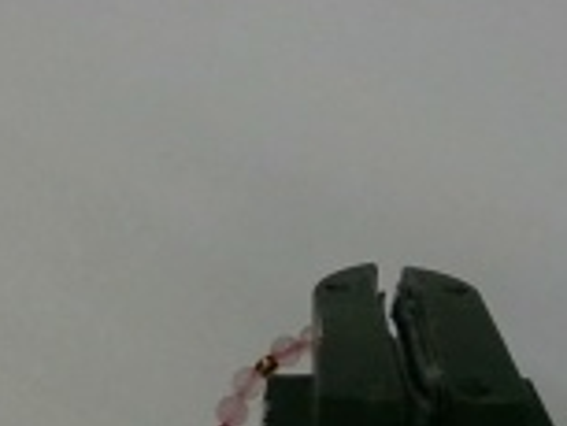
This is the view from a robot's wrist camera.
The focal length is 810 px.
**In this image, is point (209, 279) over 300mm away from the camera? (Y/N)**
N

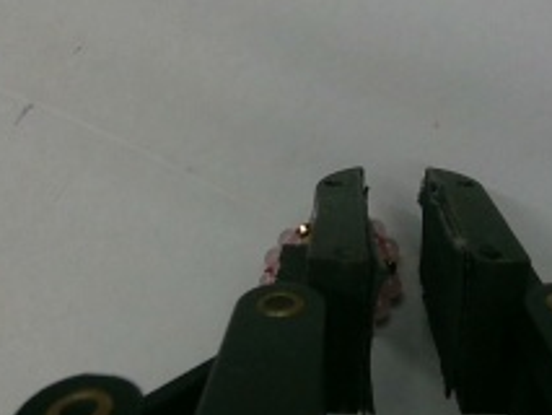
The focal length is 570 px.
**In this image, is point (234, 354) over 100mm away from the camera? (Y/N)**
N

